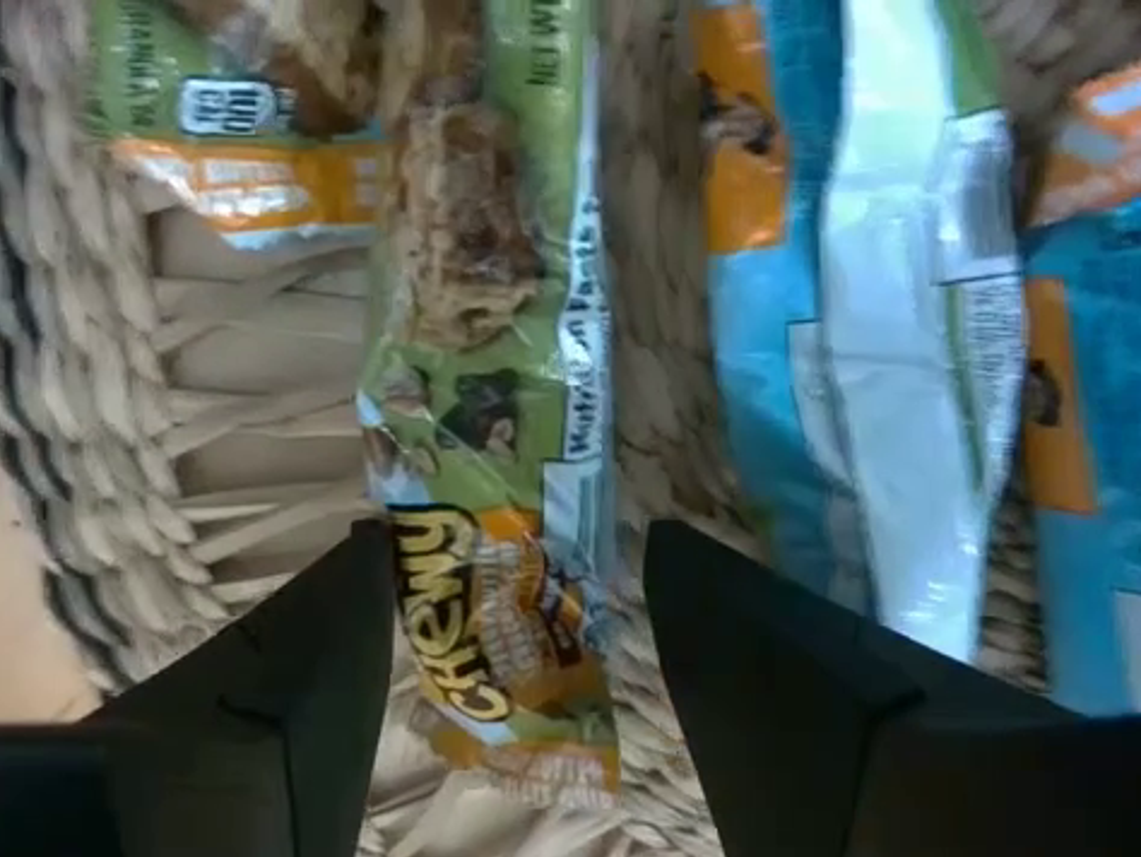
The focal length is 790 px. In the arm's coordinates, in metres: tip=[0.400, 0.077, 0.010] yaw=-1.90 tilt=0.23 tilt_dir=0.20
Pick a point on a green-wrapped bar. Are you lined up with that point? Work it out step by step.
Green-wrapped bar: pixel (494, 458)
Going straight down, the gripper lands at: (536, 560)
Error right in the image ~ -0.005 m
Error up in the image ~ 0.017 m
Image right, in the arm's axes = (cos(yaw), sin(yaw)) = (cos(-1.90), sin(-1.90)) = (-0.323, -0.946)
Image up, in the arm's axes = (-sin(yaw), cos(yaw)) = (0.946, -0.323)
Move = error right * image right + error up * image up = -0.005 * (-0.323, -0.946) + 0.017 * (0.946, -0.323) = (0.018, -0.001) m
Goal = tip + move = (0.400, 0.077) + (0.018, -0.001) = (0.418, 0.076) m
Length of the move = sqrt(0.018**2 + (-0.001)**2) = 0.018 m
Lined up (within 0.02 m)? 0.018 < 0.02, so yes
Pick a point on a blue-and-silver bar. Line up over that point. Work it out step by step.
Blue-and-silver bar: pixel (899, 314)
Going straight down, the gripper lands at: (536, 560)
Error right in the image ~ 0.042 m
Error up in the image ~ 0.034 m
Image right, in the arm's axes = (cos(yaw), sin(yaw)) = (cos(-1.90), sin(-1.90)) = (-0.323, -0.946)
Image up, in the arm's axes = (-sin(yaw), cos(yaw)) = (0.946, -0.323)
Move = error right * image right + error up * image up = 0.042 * (-0.323, -0.946) + 0.034 * (0.946, -0.323) = (0.019, -0.051) m
Goal = tip + move = (0.400, 0.077) + (0.019, -0.051) = (0.419, 0.026) m
Length of the move = sqrt(0.019**2 + (-0.051)**2) = 0.054 m
Lined up before moving (within 0.02 m)? 0.054 >= 0.02, so no
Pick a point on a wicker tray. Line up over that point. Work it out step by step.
Wicker tray: pixel (95, 458)
Going straight down, the gripper lands at: (536, 560)
Error right in the image ~ -0.070 m
Error up in the image ~ 0.011 m
Image right, in the arm's axes = (cos(yaw), sin(yaw)) = (cos(-1.90), sin(-1.90)) = (-0.323, -0.946)
Image up, in the arm's axes = (-sin(yaw), cos(yaw)) = (0.946, -0.323)
Move = error right * image right + error up * image up = -0.070 * (-0.323, -0.946) + 0.011 * (0.946, -0.323) = (0.033, 0.063) m
Goal = tip + move = (0.400, 0.077) + (0.033, 0.063) = (0.433, 0.140) m
Length of the move = sqrt(0.033**2 + 0.063**2) = 0.071 m
Lined up before moving (within 0.02 m)? 0.071 >= 0.02, so no
